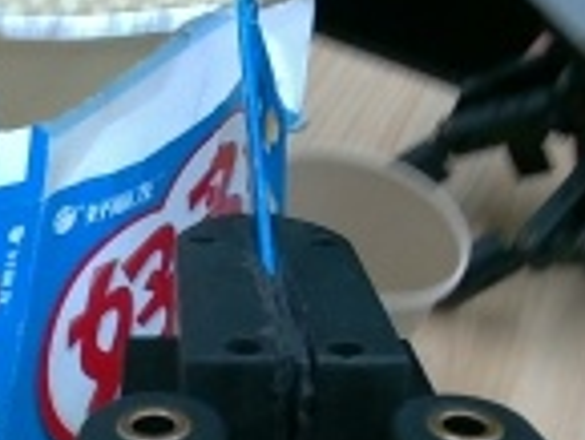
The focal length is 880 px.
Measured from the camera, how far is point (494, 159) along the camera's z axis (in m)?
0.484

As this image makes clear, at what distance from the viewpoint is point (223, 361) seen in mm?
84

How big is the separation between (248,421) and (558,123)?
1.064 ft

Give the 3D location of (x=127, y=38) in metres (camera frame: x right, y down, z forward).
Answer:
(-0.046, -0.050, 0.245)

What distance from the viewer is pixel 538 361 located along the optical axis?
0.371 metres

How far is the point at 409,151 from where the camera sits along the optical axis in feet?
1.326

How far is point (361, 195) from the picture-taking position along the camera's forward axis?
0.308m

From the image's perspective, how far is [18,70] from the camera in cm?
24.2

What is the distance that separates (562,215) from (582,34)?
6.7 centimetres

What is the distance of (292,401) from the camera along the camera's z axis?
0.087m

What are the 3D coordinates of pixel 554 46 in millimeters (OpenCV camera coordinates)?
(107, -71, 388)

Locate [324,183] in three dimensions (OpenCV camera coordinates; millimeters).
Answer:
(10, -12, 307)

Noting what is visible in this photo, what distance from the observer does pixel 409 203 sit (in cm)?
30.3

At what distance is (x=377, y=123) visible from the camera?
0.485 metres
